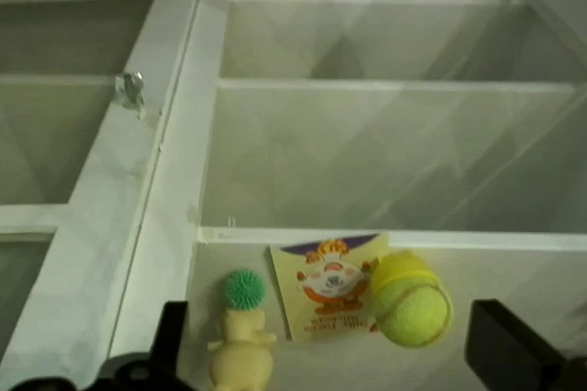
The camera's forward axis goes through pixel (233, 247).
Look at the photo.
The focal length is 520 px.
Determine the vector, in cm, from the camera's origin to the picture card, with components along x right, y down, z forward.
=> (8.7, 5.3, 51.5)
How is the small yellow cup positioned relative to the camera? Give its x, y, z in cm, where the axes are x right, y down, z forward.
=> (14.2, 1.7, 44.0)
